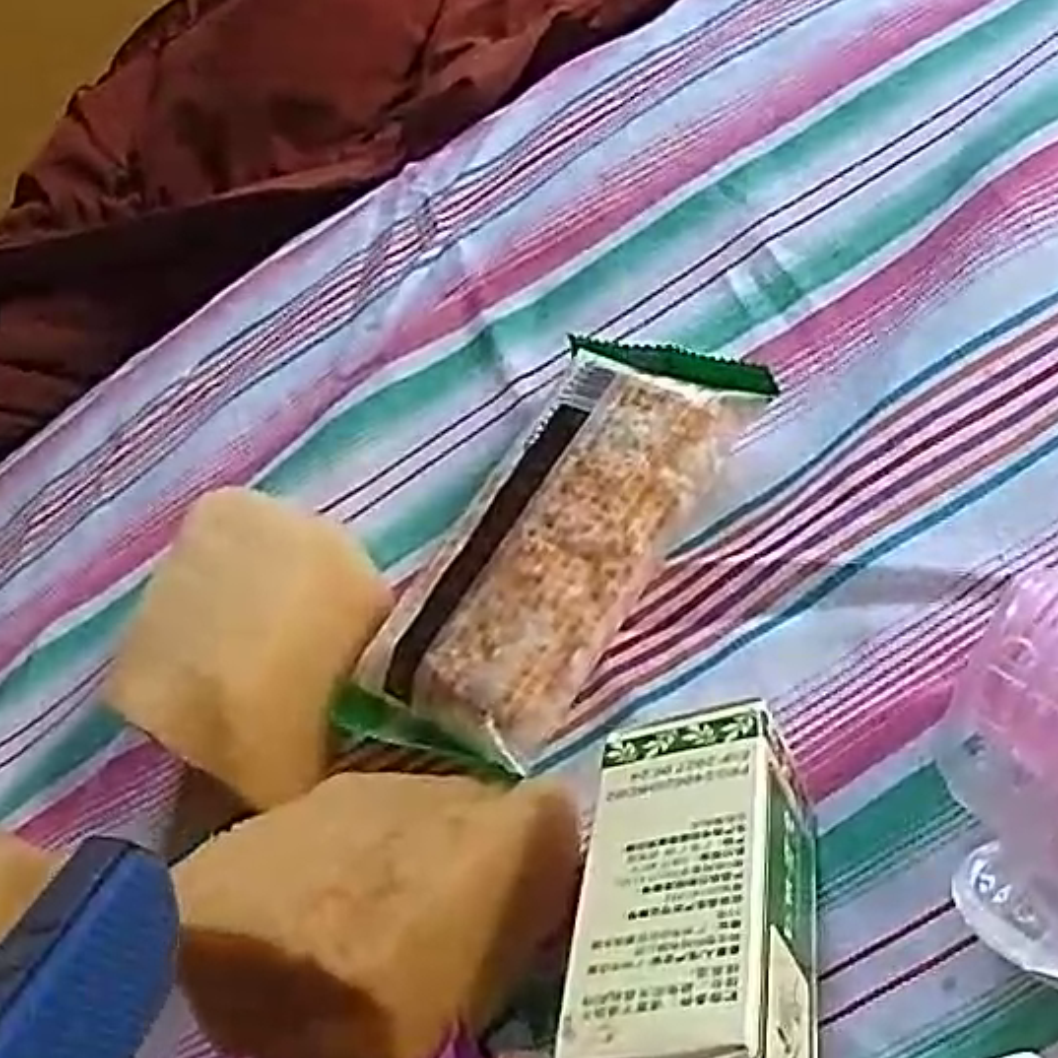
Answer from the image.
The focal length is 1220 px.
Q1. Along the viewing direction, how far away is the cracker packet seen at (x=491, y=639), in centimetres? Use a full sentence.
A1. Seen from the camera, the cracker packet seen at (x=491, y=639) lies at a depth of 25.4 cm.

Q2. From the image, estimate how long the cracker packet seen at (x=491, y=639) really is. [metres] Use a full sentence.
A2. The overall length of the cracker packet seen at (x=491, y=639) works out to 0.104 m.

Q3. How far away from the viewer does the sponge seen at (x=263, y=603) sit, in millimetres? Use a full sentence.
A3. In this image, the depth of the sponge seen at (x=263, y=603) is roughly 271 mm.

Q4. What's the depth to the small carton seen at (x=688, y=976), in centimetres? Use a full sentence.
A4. The depth of the small carton seen at (x=688, y=976) is 16.6 cm.

